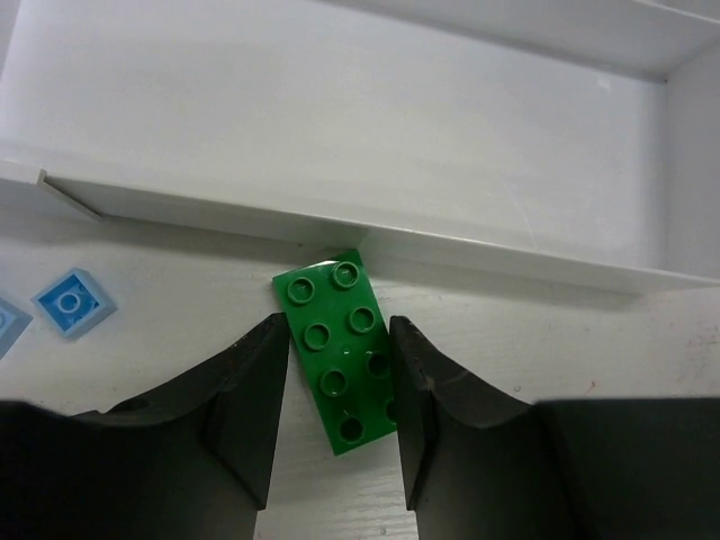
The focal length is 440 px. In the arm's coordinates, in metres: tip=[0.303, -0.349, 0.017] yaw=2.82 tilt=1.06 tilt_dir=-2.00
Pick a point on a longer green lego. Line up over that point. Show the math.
Longer green lego: pixel (329, 303)
Going straight down, the gripper lands at: (345, 324)
Gap right in the image ≈ -0.005 m
Gap up in the image ≈ 0.008 m
Image right, in the arm's axes = (cos(yaw), sin(yaw)) = (cos(2.82), sin(2.82)) = (-0.949, 0.316)
Image up, in the arm's axes = (-sin(yaw), cos(yaw)) = (-0.316, -0.949)
Move = gap right × image right + gap up × image up = -0.005 × (-0.949, 0.316) + 0.008 × (-0.316, -0.949) = (0.002, -0.009) m
Goal = tip + move = (0.303, -0.349) + (0.002, -0.009) = (0.305, -0.358) m
Distance to move = √(0.002² + (-0.009)²) = 0.009 m
Lined up to begin with (within 0.02 m)? 0.009 < 0.02, so yes
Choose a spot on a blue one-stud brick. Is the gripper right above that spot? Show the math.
Blue one-stud brick: pixel (73, 303)
Going straight down, the gripper lands at: (345, 324)
Gap right in the image ≈ -0.088 m
Gap up in the image ≈ 0.008 m
Image right, in the arm's axes = (cos(yaw), sin(yaw)) = (cos(2.82), sin(2.82)) = (-0.949, 0.316)
Image up, in the arm's axes = (-sin(yaw), cos(yaw)) = (-0.316, -0.949)
Move = gap right × image right + gap up × image up = -0.088 × (-0.949, 0.316) + 0.008 × (-0.316, -0.949) = (0.081, -0.035) m
Goal = tip + move = (0.303, -0.349) + (0.081, -0.035) = (0.384, -0.384) m
Distance to move = √(0.081² + (-0.035)²) = 0.088 m
Lined up (within 0.02 m)? 0.088 ≥ 0.02, so no
